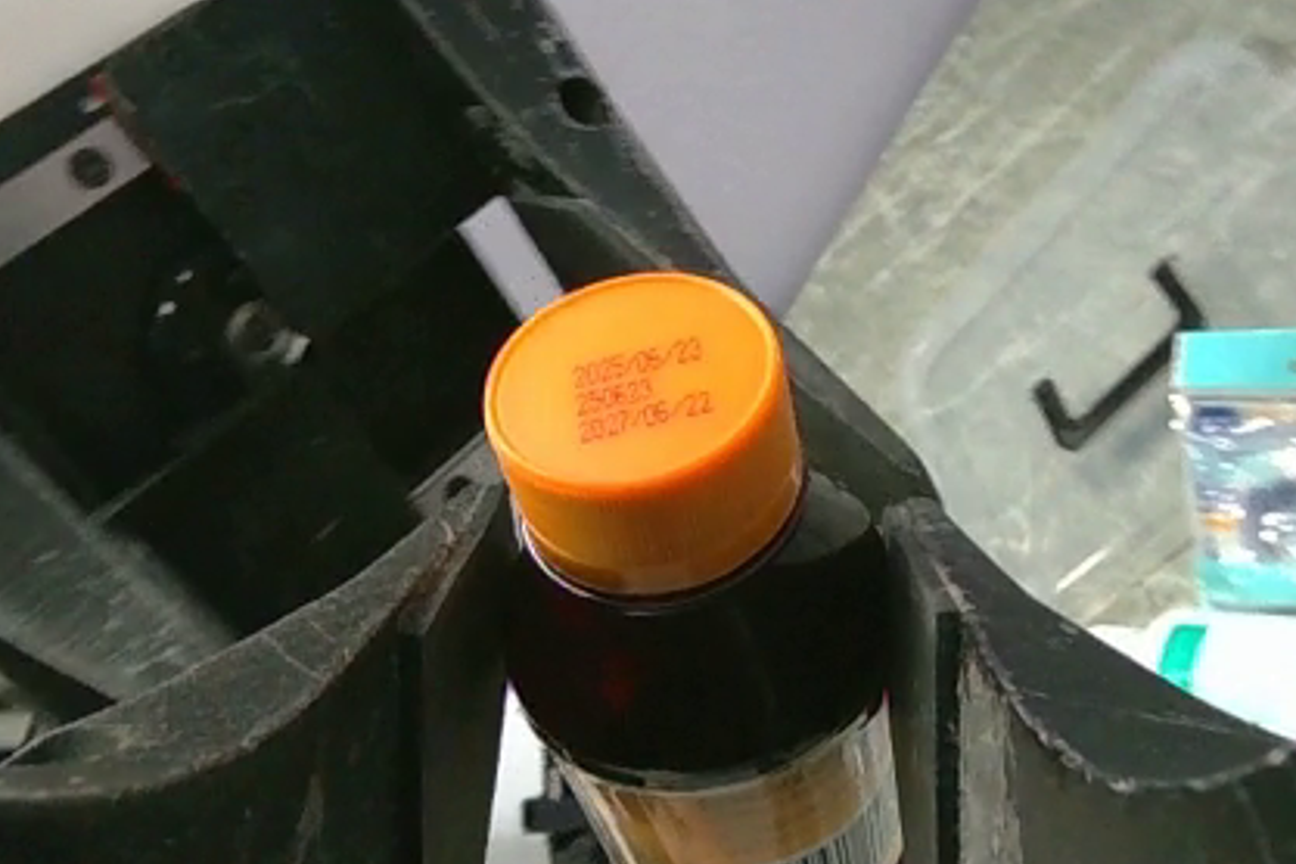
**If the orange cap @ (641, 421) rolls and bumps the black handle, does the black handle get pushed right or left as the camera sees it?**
right

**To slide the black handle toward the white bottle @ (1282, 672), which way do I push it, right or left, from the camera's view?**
right

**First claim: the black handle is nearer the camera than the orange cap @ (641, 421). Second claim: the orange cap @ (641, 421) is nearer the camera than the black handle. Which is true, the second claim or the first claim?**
the second claim

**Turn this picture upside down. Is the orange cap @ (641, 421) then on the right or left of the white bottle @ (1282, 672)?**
right

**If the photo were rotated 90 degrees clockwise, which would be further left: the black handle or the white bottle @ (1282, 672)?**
the white bottle

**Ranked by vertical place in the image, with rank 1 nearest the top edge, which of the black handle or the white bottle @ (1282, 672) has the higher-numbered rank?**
the white bottle

